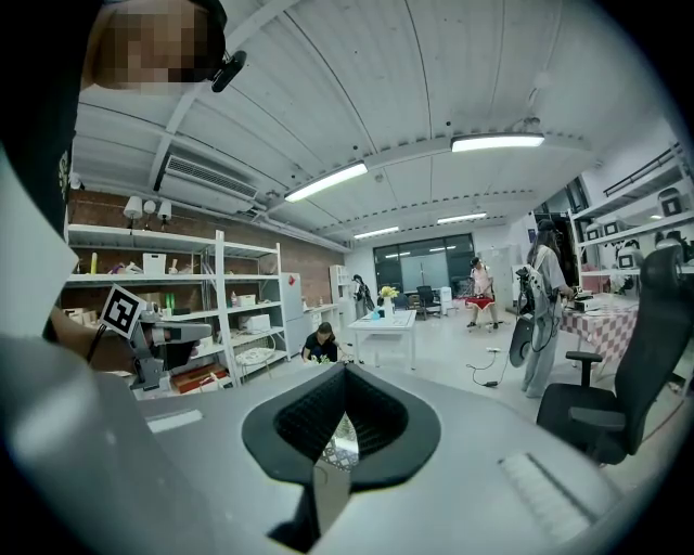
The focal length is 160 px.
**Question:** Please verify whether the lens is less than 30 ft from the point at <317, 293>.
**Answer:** yes

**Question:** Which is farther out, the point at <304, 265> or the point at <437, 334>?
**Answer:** the point at <304, 265>

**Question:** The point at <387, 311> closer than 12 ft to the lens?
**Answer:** yes

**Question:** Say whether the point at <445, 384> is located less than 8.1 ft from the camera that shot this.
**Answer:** yes

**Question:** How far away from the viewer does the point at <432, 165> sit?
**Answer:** around 6.8 ft

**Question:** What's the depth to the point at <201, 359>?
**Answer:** around 5.6 ft

